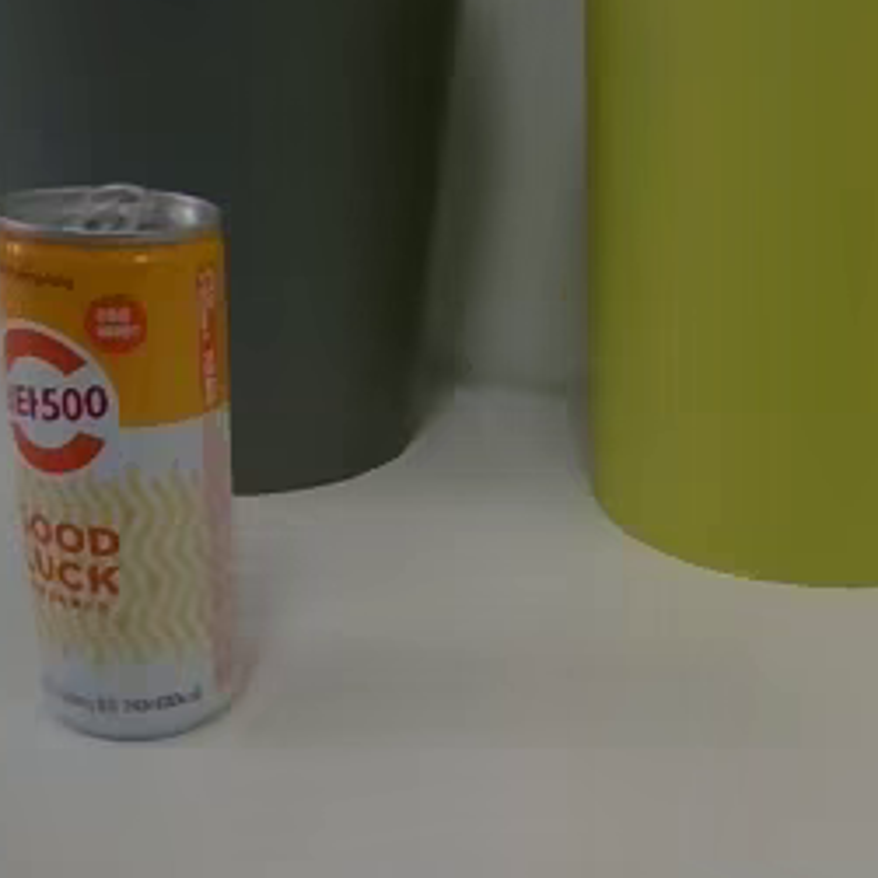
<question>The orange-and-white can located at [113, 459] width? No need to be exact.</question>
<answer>5 centimetres</answer>
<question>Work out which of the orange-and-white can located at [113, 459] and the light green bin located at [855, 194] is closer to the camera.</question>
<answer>the orange-and-white can</answer>
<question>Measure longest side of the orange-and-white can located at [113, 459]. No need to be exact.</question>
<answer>14 centimetres</answer>
